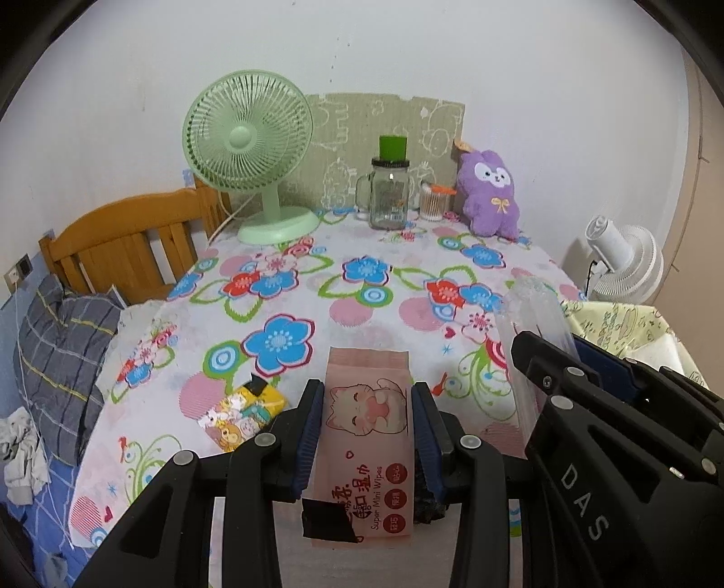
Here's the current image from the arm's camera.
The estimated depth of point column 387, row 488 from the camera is 4 inches.
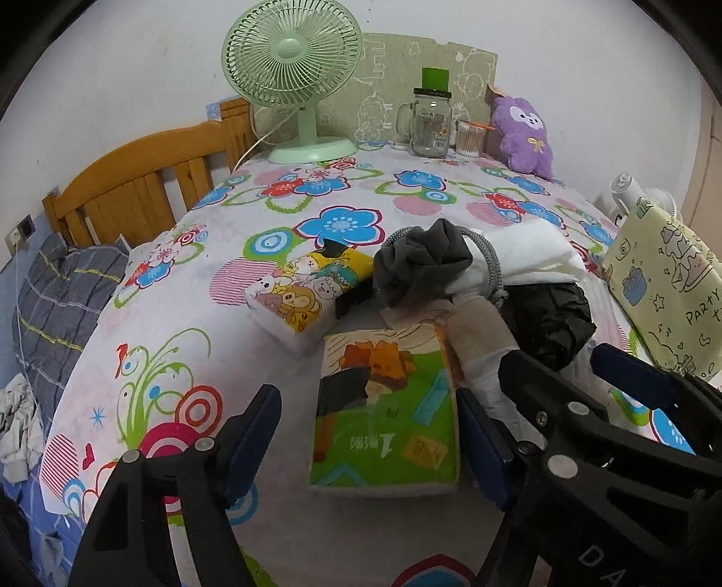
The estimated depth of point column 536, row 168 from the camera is 18 inches.
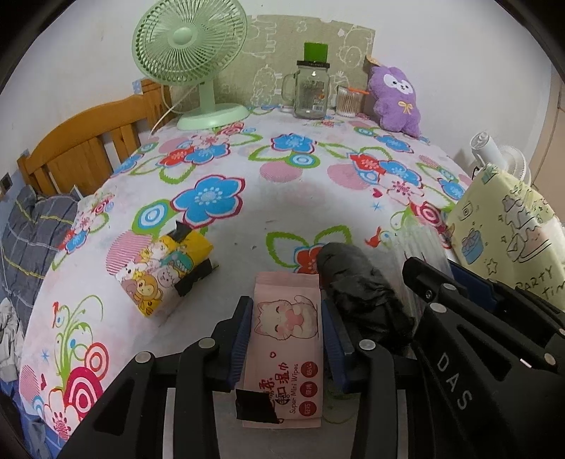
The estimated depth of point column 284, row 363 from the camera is 4 inches.
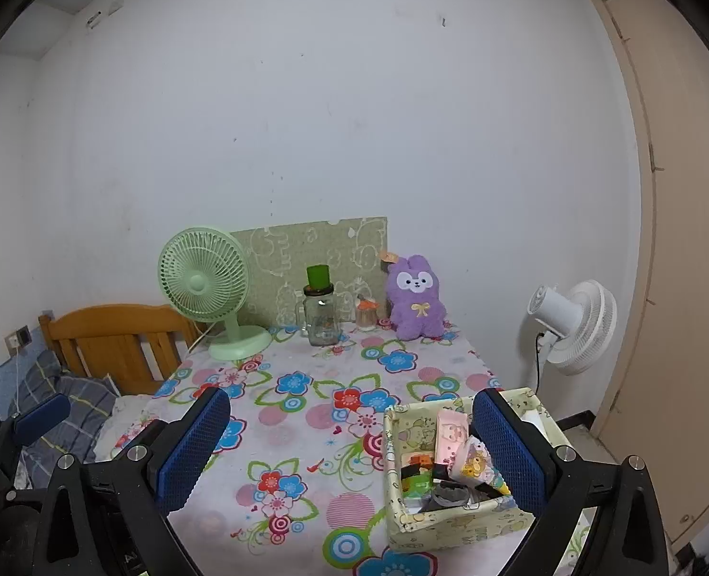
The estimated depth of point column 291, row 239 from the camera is 30 inches.
